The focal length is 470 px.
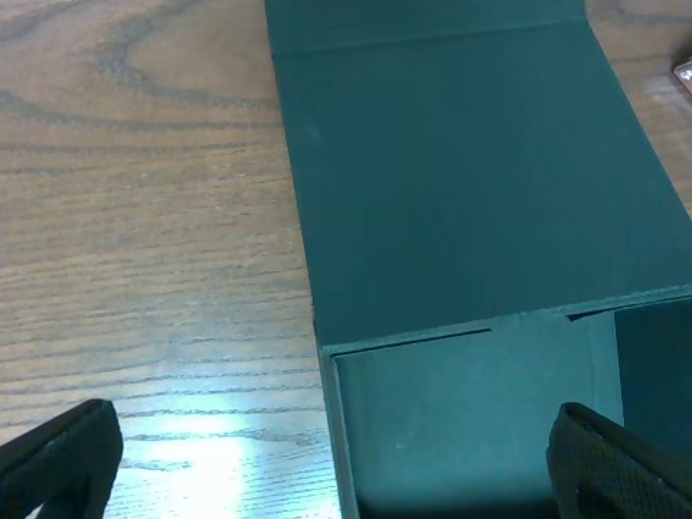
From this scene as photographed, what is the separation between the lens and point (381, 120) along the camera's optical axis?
10.33 inches

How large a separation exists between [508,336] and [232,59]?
0.803 ft

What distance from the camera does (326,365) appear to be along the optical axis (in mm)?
215

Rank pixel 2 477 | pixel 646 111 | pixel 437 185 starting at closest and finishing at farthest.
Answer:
pixel 2 477, pixel 437 185, pixel 646 111

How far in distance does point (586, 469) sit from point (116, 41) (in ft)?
1.005

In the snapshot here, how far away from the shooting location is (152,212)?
0.910 feet

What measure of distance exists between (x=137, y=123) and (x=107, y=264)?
8.6 cm

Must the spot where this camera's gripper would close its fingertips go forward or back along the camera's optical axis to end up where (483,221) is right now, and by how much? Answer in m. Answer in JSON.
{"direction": "forward", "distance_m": 0.141}

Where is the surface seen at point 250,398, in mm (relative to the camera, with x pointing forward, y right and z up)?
(290, -60, -87)

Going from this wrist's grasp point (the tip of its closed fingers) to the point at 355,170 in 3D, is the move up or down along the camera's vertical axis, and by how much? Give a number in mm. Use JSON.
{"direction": "up", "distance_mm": 81}

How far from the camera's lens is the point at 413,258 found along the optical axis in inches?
8.87

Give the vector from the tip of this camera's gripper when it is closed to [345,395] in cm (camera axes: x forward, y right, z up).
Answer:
(20.1, 0.3, -5.2)

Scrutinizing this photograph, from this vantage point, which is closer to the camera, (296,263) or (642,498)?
(642,498)

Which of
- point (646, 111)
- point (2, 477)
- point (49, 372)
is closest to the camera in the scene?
point (2, 477)

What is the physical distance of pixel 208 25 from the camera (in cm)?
27.5

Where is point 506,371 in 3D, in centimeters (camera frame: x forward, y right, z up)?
(30.9, 10.5, -7.3)

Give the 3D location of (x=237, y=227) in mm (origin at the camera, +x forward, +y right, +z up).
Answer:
(284, -67, 20)

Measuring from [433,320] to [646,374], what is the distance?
0.170m

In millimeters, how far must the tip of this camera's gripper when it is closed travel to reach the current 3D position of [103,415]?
44

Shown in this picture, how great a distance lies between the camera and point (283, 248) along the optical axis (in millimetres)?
288

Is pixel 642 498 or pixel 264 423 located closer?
pixel 642 498

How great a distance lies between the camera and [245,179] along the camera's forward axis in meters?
0.283

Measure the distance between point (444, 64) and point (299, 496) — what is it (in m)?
0.284

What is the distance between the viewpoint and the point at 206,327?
28.5 centimetres

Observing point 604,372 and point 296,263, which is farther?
point 604,372

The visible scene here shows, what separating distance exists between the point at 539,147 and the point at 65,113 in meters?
0.272

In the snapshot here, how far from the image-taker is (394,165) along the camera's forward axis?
250 millimetres
